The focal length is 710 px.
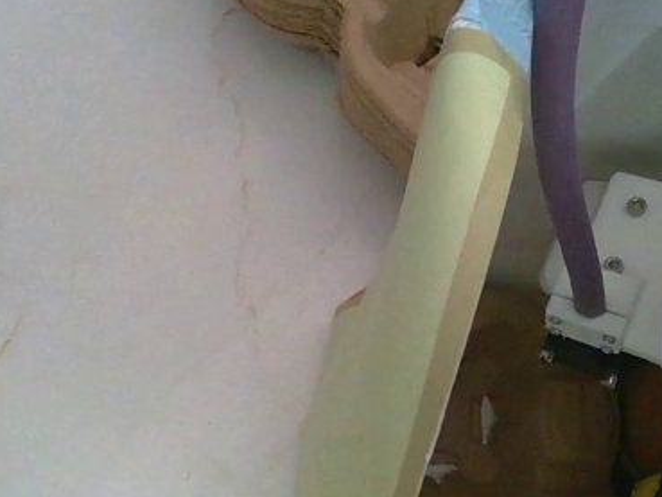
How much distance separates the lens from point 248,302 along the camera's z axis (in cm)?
33.8

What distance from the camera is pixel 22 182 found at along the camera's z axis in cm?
35.2

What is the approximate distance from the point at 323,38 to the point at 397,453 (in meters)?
0.266

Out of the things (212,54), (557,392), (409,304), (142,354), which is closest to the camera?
(409,304)

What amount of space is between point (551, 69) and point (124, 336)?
27.1 cm

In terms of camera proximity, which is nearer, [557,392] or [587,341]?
[587,341]

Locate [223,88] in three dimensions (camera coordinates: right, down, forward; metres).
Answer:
(-0.054, -0.081, 0.369)

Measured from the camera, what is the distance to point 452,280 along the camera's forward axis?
0.084 metres

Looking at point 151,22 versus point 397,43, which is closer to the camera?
point 397,43

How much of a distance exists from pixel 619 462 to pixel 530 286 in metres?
0.079

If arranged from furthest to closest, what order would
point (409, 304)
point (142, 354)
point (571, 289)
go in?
point (142, 354) > point (571, 289) > point (409, 304)

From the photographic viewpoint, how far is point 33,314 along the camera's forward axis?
333mm

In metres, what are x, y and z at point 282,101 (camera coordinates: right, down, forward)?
(-0.024, -0.075, 0.368)

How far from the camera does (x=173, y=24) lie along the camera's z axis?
379 millimetres

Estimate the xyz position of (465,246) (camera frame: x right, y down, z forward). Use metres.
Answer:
(0.016, 0.000, 0.085)

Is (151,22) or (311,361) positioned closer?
(311,361)

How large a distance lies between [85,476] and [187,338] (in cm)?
7.6

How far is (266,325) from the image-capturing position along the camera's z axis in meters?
0.335

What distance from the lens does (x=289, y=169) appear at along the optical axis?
357 mm

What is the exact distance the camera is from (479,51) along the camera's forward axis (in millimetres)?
94

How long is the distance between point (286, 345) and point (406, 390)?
25.0 centimetres

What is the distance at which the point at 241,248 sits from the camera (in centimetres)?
34.5

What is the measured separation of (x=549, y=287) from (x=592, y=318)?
1.7cm
